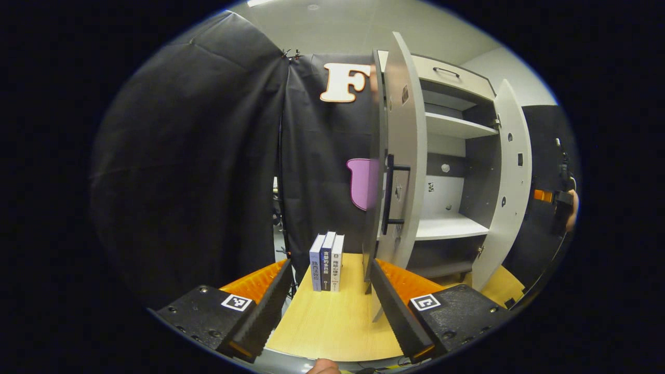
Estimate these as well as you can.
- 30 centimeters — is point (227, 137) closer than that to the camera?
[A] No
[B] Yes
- A
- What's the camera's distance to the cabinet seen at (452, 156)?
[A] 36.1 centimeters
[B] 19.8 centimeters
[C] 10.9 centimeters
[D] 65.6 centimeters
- D
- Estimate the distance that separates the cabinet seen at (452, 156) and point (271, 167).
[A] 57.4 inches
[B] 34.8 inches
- B
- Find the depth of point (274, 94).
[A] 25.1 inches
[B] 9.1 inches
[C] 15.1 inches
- A
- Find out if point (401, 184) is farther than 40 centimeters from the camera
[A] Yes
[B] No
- B
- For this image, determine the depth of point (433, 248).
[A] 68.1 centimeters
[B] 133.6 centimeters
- A
